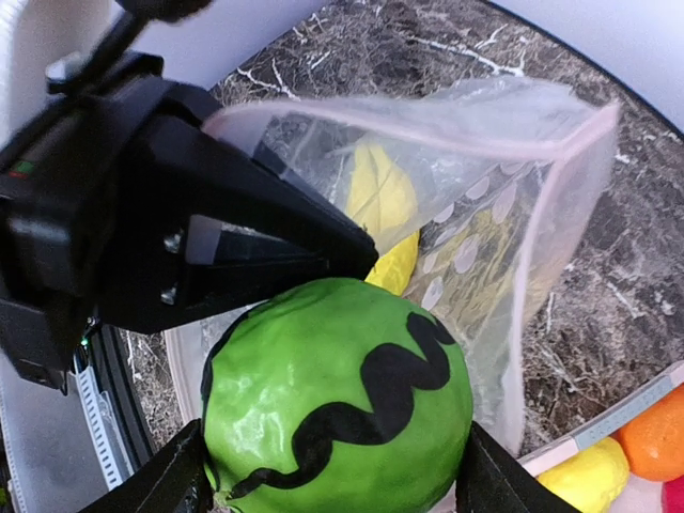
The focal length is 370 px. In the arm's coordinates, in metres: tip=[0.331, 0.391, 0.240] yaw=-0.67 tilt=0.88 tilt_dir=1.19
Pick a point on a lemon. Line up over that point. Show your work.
Lemon: at (592, 478)
Where the gripper would land: (333, 442)
Error right in the image ~ 0.128 m
Error up in the image ~ -0.060 m
Image right, in the arm's axes = (cos(yaw), sin(yaw)) = (cos(-0.67), sin(-0.67)) = (0.784, -0.621)
Image up, in the arm's axes = (-sin(yaw), cos(yaw)) = (0.621, 0.784)
Move = error right * image right + error up * image up = 0.128 * (0.784, -0.621) + (-0.060) * (0.621, 0.784) = (0.063, -0.127) m
Goal = tip + move = (0.331, 0.391) + (0.063, -0.127) = (0.394, 0.264) m
Length of the move = sqrt(0.063**2 + (-0.127)**2) = 0.142 m
Lined up to begin with (within 0.02 m)? 0.142 >= 0.02, so no
